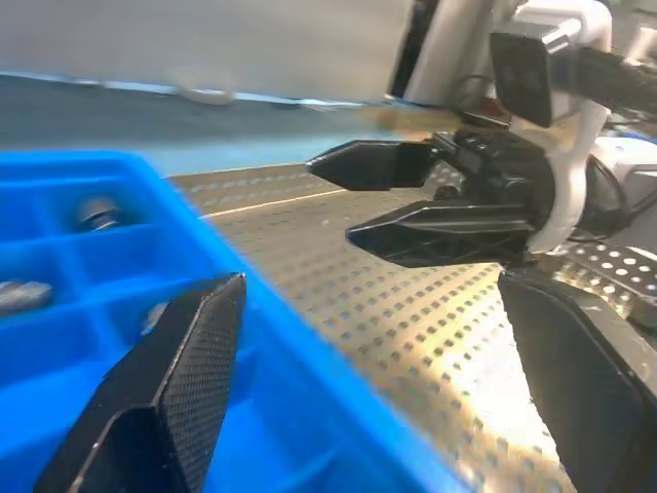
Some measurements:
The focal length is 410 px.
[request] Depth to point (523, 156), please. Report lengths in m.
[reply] Roughly 0.194 m.
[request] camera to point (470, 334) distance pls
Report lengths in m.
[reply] Roughly 0.285 m.
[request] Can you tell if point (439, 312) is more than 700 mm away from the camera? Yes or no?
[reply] No.
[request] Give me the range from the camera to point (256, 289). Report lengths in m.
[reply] Roughly 0.191 m.
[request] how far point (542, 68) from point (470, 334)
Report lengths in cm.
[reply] Roughly 18.3 cm.
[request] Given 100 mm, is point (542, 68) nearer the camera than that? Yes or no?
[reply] No.
